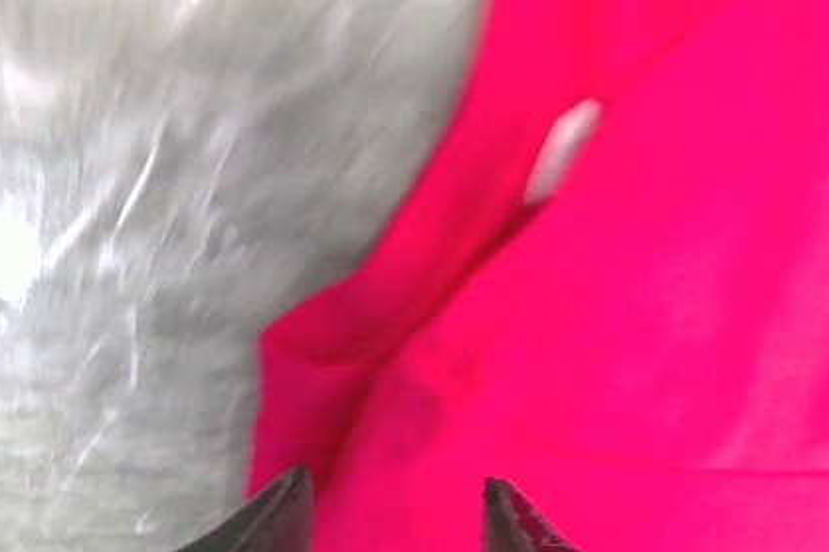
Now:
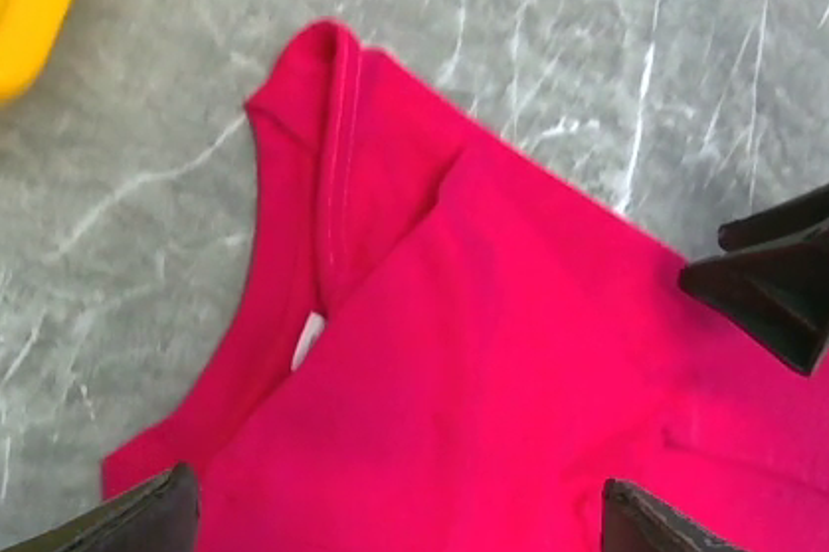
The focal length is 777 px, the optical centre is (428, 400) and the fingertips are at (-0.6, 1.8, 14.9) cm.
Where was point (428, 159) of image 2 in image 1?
out of view
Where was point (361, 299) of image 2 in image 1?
[649, 87]
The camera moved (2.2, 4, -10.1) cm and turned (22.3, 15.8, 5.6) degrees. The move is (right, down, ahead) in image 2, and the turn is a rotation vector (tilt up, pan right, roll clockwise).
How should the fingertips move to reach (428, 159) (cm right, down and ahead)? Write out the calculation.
In image 1: out of view, so can't triangulate
Estimated depth ≈ 32.9 cm
Right of the camera = (x - centre x) × depth / focal length = (428 - 428) × 32.9 / 777 = 0.0 cm
Down from the camera = (y - centre y) × depth / focal length = (159 - 400) × 32.9 / 777 = -10.2 cm
Offset = (right, down, depth) - fingertips = (0.0, -10.2, 32.9) - (-0.6, 1.8, 14.9) = (0.6, -12.0, 18.0) cm
Between the fingers? no
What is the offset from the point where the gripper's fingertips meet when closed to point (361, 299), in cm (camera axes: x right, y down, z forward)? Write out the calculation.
In image 1: (649, 87)
Lens distortion: small
Without the rotation = (649, 87) rotated by (-22.3, -15.8, -5.6) degrees = (405, 403)
Shift in y = 403 - 299 = 104 px
Pixels from centre = 403 - 400 = 3 px
Depth = (focal length × move down - pixels from centre × move ahead) / shift = (777 × 4 - 3 × (-10.1)) / 104 = (3108 - (-30.3)) / 104 = 3138.3 / 104 = 30.2 cm
Right of the camera = (x - centre x) × depth / focal length = (361 - 428) × 30.2 / 777 = -2.6 cm
Down from the camera = (y - centre y) × depth / focal length = (299 - 400) × 30.2 / 777 = -3.9 cm
Offset = (right, down, depth) - fingertips = (-2.6, -3.9, 30.2) - (-0.6, 1.8, 14.9) = (-2.0, -5.7, 15.3) cm
Between the fingers? no
